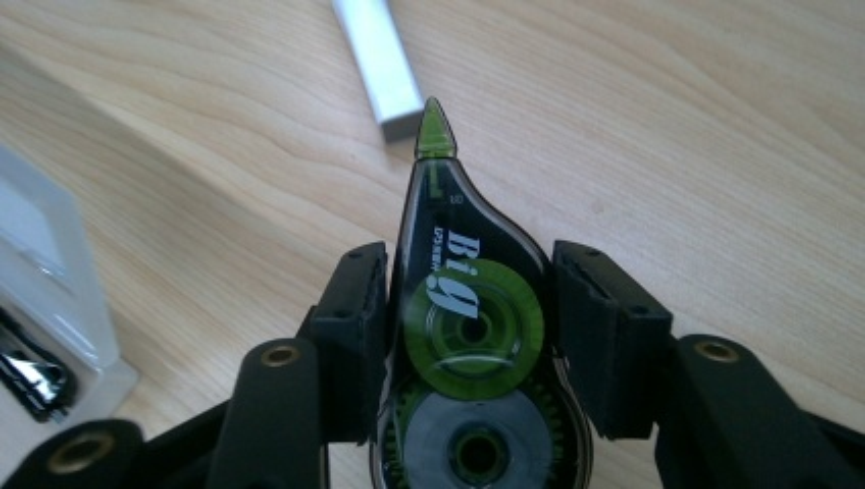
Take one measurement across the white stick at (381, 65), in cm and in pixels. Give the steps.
True span ≈ 1.8 cm
Endpoints: (360, 73), (404, 57)
Span in pixels = sqrt((404 - 360)^2 + (73 - 57)^2) = 47 px
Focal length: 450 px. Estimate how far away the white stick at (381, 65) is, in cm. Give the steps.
Depth = focal length * true span / span in pixels = 450 * 1.8 / 47 = 17.2 cm
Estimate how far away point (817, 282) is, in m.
0.162
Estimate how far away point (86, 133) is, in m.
0.191
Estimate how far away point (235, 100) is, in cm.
19.3
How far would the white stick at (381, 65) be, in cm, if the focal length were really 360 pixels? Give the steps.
Depth = focal length * true span / span in pixels = 360 * 1.8 / 47 = 13.8 cm
